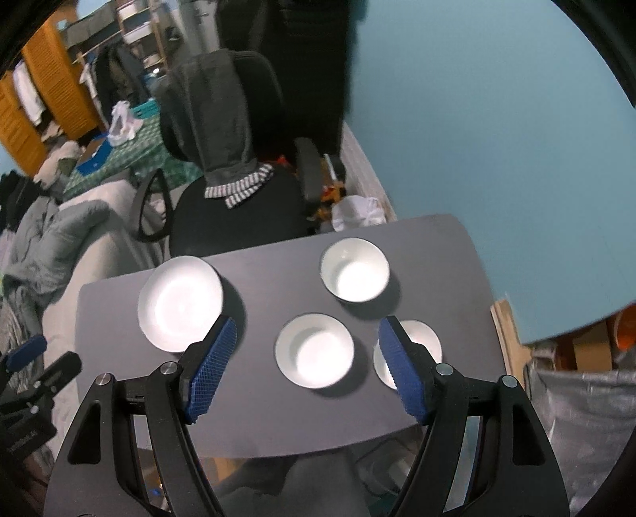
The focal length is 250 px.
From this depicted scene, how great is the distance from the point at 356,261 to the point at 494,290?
1.034 feet

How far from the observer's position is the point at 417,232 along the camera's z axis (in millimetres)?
466

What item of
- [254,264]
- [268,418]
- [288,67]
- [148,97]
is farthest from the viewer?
[148,97]

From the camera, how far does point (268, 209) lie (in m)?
0.77

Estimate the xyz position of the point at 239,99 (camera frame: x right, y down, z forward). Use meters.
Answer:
(-0.218, -0.500, 0.628)

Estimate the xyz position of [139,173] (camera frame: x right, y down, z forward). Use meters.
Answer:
(-1.094, -0.546, 1.222)

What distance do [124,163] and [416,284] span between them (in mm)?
1656

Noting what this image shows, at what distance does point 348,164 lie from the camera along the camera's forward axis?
116.3 cm

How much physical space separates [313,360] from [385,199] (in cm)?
69.3

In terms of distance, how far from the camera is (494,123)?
0.950 ft

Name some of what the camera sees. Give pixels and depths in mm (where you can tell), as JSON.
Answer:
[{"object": "plate", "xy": [180, 303], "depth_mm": 396}, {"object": "silvery bag", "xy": [588, 418]}, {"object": "small bowl", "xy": [425, 338]}]

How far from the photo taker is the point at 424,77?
0.41m

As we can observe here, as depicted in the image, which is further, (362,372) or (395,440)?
(395,440)

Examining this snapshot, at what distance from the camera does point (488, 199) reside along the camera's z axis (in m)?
0.37

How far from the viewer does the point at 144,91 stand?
1209 millimetres

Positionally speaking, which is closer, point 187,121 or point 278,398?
point 278,398

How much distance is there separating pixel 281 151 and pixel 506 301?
3.780 ft

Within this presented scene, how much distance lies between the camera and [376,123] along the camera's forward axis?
74.5 cm
